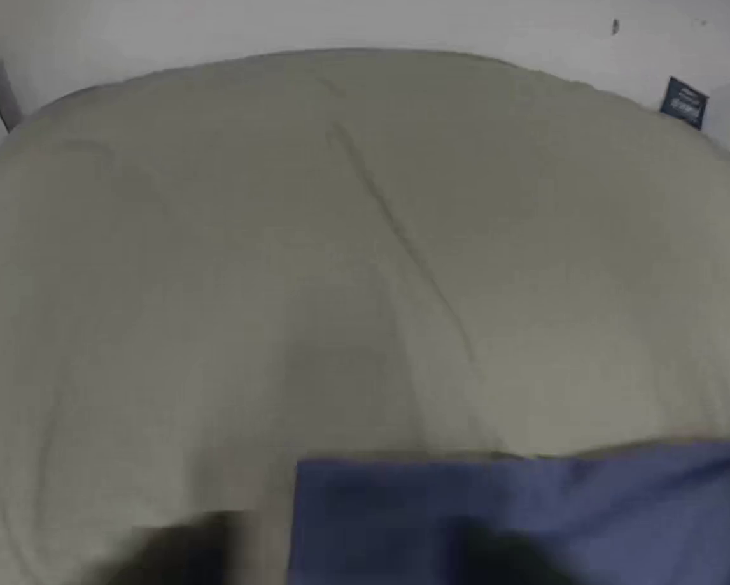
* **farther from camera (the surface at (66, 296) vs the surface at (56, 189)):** The surface at (56, 189)
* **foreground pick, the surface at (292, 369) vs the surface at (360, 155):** The surface at (292, 369)
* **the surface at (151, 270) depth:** 202 mm
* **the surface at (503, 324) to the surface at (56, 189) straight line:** 442 mm
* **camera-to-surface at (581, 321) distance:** 184 mm
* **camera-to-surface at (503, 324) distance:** 179 mm
